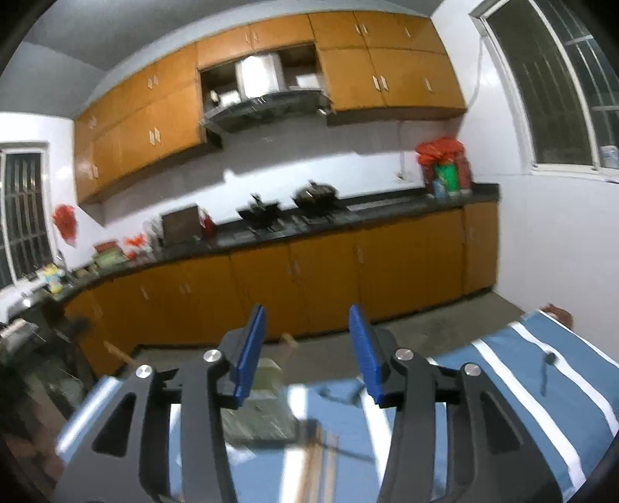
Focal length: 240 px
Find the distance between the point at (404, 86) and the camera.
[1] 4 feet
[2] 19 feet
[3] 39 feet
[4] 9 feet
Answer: 1
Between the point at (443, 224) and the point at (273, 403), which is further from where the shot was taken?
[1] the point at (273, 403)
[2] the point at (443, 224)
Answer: 2
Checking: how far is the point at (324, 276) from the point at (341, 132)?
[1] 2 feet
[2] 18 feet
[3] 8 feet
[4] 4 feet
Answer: 4
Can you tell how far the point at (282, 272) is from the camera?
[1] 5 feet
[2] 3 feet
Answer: 1
